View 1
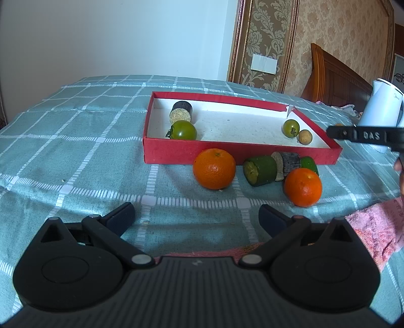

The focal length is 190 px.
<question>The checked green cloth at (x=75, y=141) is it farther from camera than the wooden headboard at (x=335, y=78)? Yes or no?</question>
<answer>no</answer>
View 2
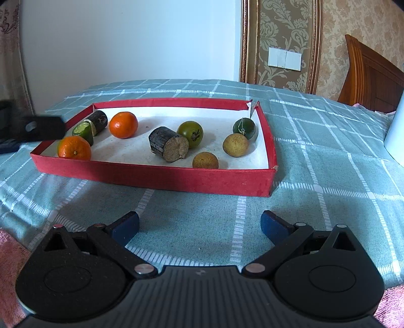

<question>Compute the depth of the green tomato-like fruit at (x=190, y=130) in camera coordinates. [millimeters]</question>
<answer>Roughly 225 millimeters.</answer>
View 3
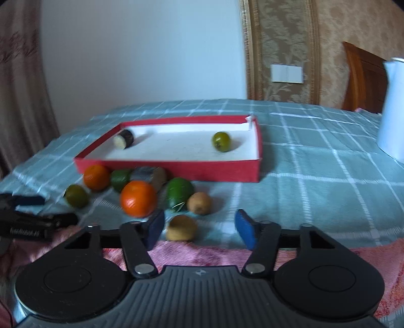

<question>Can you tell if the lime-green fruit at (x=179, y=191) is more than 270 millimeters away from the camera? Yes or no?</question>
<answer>no</answer>
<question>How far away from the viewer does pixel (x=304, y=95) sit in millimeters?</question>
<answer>I'd estimate 833 millimeters.</answer>
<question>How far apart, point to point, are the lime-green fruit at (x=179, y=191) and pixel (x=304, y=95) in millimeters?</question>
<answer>About 937 millimeters, straight-line.</answer>
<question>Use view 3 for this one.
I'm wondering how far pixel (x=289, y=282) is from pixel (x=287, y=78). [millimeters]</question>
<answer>roughly 975 millimeters</answer>
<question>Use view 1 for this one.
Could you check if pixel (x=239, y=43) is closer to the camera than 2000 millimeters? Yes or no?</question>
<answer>yes</answer>
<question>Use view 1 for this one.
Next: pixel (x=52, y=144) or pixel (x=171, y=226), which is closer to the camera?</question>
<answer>Pixel (x=171, y=226) is nearer.</answer>
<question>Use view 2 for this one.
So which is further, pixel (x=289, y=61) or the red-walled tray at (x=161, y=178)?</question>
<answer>Pixel (x=289, y=61), by depth.</answer>
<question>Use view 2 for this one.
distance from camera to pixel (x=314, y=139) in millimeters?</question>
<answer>It's roughly 274 millimeters from the lens.</answer>
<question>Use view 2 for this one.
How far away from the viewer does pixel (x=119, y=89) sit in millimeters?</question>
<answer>Maybe 550 millimeters.</answer>
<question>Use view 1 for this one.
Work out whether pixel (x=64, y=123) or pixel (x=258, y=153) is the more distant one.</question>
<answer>It would be pixel (x=64, y=123).</answer>
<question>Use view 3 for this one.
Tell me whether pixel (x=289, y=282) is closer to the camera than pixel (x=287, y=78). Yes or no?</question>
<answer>yes</answer>
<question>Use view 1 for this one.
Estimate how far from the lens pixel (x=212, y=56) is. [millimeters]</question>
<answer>Depth: 856 millimeters.</answer>
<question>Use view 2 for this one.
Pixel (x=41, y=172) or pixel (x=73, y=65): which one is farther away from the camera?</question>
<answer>My answer is pixel (x=73, y=65).</answer>
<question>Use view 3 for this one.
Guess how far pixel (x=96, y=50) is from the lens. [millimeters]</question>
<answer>Close to 797 millimeters.</answer>
